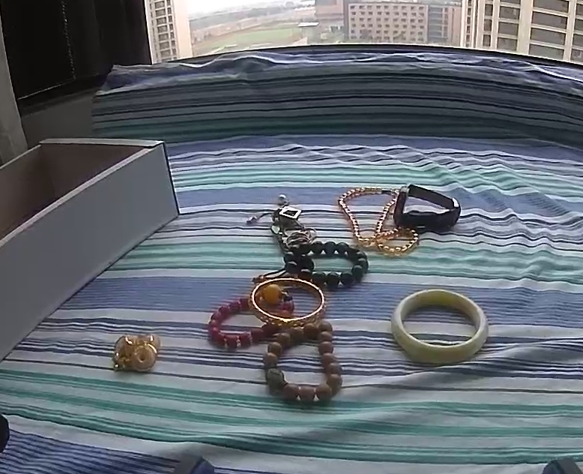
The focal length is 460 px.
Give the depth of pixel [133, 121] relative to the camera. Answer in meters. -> 0.874 m.
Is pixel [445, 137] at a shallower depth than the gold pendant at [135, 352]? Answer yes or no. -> No.
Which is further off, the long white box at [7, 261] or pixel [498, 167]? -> Pixel [498, 167].
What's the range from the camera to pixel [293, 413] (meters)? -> 0.300 m.
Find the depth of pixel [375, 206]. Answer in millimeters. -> 541 mm.
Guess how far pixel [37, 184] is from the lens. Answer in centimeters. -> 68.7 cm.
